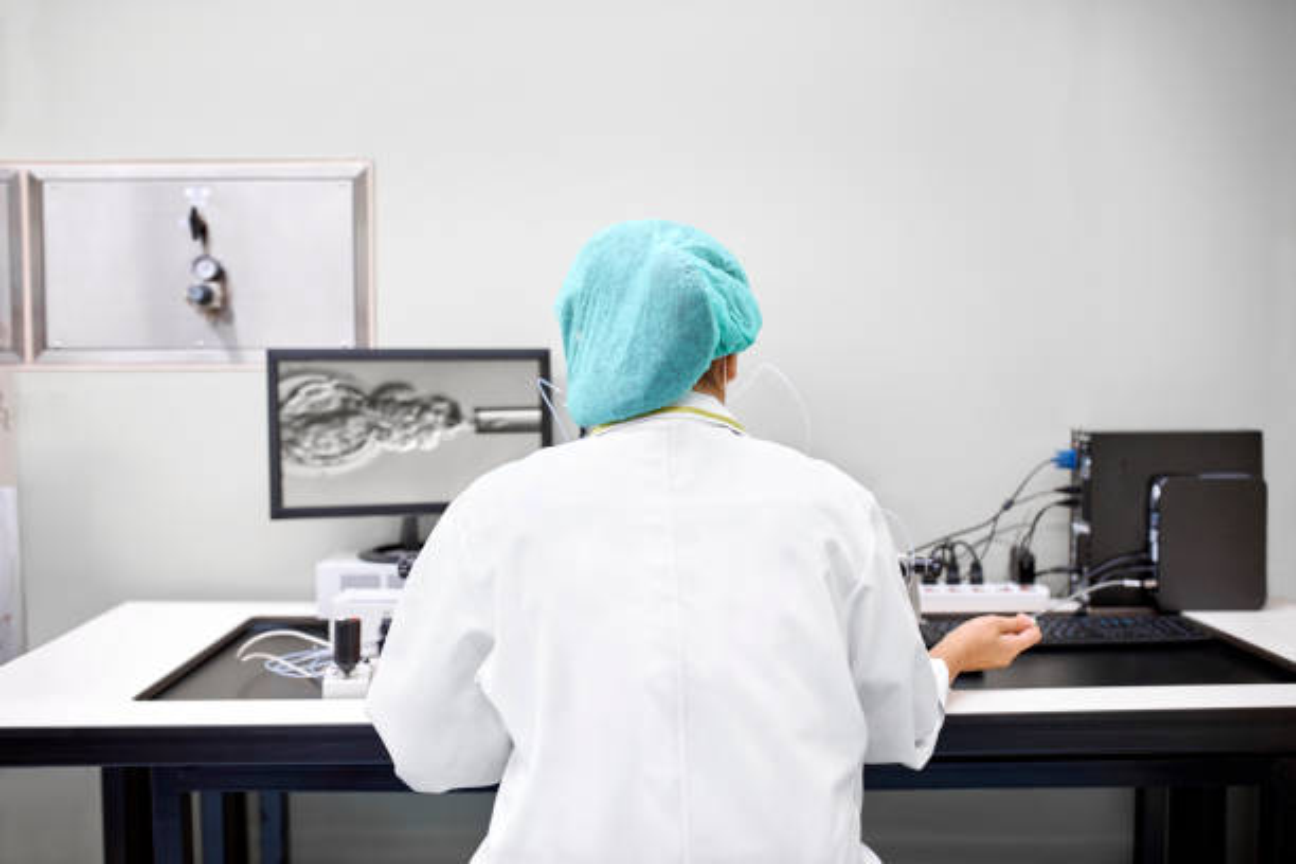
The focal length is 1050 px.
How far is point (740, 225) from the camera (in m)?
1.914
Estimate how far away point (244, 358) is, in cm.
191.8
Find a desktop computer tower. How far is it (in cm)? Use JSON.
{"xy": [1131, 486], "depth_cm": 181.4}
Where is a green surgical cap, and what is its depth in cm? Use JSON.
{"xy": [649, 318], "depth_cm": 103.7}
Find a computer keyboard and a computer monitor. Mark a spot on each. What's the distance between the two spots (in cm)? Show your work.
Computer keyboard: pixel (1093, 630), depth ≈ 160.7 cm
Computer monitor: pixel (397, 426), depth ≈ 177.0 cm
Difference in the image plane ≈ 115.2 cm
Depth difference = 177.0 − 160.7 = 16.3 cm
Total distance = √(difference in the image plane² + depth difference²) = √(115.2² + 16.3²) = 116.3 cm
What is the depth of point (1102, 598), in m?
1.805
